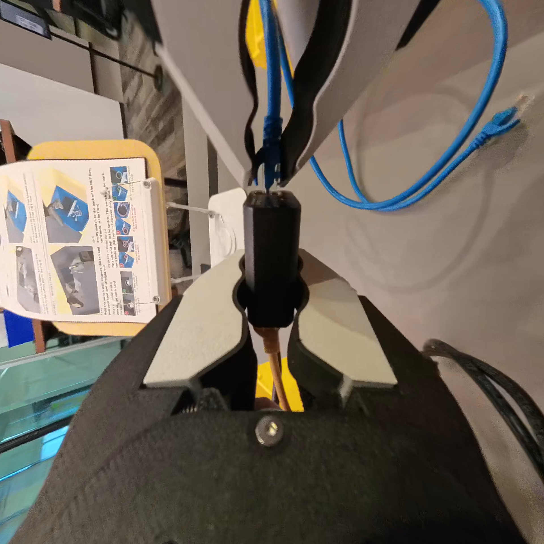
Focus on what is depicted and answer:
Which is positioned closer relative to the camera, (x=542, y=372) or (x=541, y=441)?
(x=541, y=441)

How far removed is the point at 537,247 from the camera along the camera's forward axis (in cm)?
18.3

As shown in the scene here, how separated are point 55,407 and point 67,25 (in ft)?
22.08

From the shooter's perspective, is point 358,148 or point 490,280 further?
point 358,148

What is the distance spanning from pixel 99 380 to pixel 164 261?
37.0 centimetres

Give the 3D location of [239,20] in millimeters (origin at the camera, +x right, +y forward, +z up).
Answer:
(-7, 53, 58)

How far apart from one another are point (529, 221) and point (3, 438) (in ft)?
21.72

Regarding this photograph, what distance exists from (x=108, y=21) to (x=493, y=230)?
3.13 meters

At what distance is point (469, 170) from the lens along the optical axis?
0.21 m

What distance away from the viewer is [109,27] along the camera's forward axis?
1980mm

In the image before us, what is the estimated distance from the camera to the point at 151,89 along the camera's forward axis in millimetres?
2835

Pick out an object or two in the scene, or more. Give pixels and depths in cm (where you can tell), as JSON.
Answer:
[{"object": "tan cord", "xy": [275, 365]}, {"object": "counter", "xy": [441, 265], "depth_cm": 23.1}, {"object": "blue ethernet cord", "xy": [272, 141]}, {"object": "switch", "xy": [271, 253], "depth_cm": 8.7}, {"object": "black braided cable", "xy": [485, 379]}, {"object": "printed instruction sheet", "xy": [73, 238], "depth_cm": 40.3}]

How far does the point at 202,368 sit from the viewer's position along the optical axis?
65mm

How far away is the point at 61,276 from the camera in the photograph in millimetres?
414

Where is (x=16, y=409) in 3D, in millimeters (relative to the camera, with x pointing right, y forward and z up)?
(-4510, 4025, -2426)

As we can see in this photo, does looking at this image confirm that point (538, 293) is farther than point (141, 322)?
No

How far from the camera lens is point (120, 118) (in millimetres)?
3894

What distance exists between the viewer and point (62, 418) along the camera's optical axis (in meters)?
1.38
